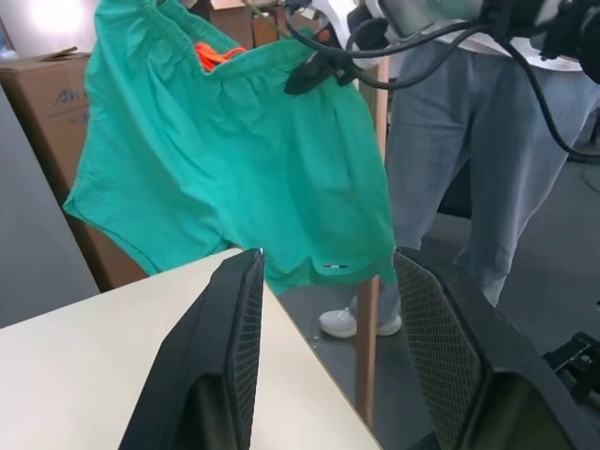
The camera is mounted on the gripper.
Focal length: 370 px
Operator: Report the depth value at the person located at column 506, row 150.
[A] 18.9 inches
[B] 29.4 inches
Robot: [B]
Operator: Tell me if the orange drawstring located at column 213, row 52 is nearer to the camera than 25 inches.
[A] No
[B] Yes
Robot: [B]
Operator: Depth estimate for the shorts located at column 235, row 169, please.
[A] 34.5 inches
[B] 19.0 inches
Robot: [B]
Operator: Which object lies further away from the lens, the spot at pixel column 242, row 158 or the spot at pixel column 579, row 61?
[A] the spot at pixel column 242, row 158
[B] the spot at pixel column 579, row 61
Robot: [A]
